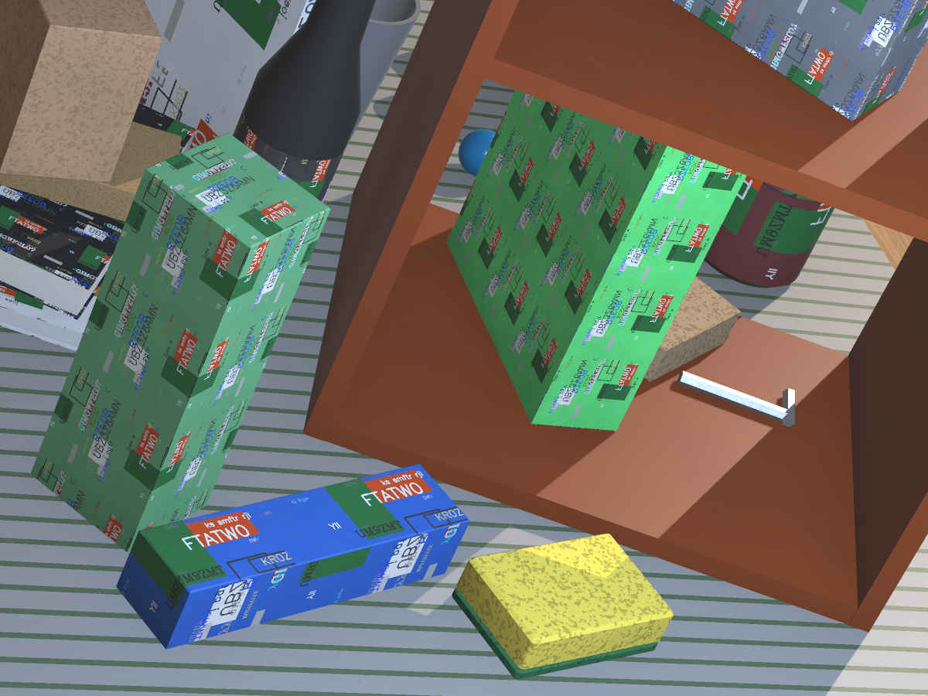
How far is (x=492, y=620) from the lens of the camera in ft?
5.326

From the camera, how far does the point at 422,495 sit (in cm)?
164.1

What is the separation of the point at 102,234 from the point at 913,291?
1.601 ft

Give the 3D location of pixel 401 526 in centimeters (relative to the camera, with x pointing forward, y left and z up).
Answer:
(161.4, 3.2, -9.1)

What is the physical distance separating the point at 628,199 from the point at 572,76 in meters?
0.128

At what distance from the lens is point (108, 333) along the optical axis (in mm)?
1541

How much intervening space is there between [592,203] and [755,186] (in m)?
0.254

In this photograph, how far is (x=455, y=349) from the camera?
180.5cm

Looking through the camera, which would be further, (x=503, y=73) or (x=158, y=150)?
(x=158, y=150)

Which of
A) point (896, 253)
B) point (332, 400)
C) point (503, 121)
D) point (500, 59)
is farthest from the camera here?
point (896, 253)

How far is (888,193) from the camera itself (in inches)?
63.43

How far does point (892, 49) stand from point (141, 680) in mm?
506

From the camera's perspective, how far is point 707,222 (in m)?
1.711

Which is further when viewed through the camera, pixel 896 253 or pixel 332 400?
pixel 896 253

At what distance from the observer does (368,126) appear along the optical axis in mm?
1985

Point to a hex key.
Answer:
[743, 398]

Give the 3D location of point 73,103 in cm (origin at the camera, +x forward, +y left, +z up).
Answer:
(166.4, 20.6, 12.9)

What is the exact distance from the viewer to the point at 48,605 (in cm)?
153.1
